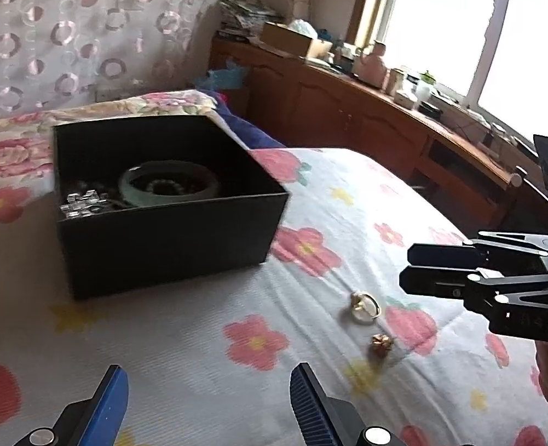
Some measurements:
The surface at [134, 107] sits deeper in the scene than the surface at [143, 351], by 99.1 cm.
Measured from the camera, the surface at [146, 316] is 16.7 cm away.
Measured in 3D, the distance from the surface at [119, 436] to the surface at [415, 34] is 214.5 cm.
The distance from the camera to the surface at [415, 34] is 162.2 cm.
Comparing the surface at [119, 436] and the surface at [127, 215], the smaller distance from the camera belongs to the surface at [119, 436].
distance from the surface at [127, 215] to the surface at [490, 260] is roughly 23.4 cm
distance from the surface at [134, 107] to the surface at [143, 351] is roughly 119.8 cm
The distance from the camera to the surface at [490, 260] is 20.7 cm.
